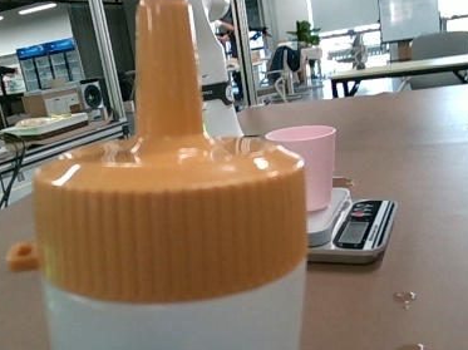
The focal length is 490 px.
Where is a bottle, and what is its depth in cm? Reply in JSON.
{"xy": [170, 249], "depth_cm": 6.5}
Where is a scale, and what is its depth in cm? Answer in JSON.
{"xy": [348, 232], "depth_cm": 49.6}
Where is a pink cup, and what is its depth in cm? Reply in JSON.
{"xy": [311, 142], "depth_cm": 49.1}
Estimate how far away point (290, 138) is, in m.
0.539
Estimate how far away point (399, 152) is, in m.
0.854
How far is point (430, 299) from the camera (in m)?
0.393
